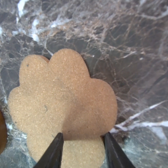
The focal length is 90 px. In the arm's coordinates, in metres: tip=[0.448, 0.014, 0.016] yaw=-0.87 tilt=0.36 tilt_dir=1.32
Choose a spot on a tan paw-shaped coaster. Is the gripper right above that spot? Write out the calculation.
Tan paw-shaped coaster: pixel (60, 98)
Where the gripper would land: (82, 137)
Error right in the image ≈ -0.022 m
Error up in the image ≈ 0.036 m
Image right, in the arm's axes = (cos(yaw), sin(yaw)) = (cos(-0.87), sin(-0.87)) = (0.645, -0.764)
Image up, in the arm's axes = (-sin(yaw), cos(yaw)) = (0.764, 0.645)
Move = error right × image right + error up × image up = -0.022 × (0.645, -0.764) + 0.036 × (0.764, 0.645) = (0.013, 0.040) m
New position = tip + move = (0.448, 0.014) + (0.013, 0.040) = (0.461, 0.054) m
Distance to move = √(0.013² + 0.040²) = 0.042 m
Lined up (within 0.02 m)? 0.042 ≥ 0.02, so no
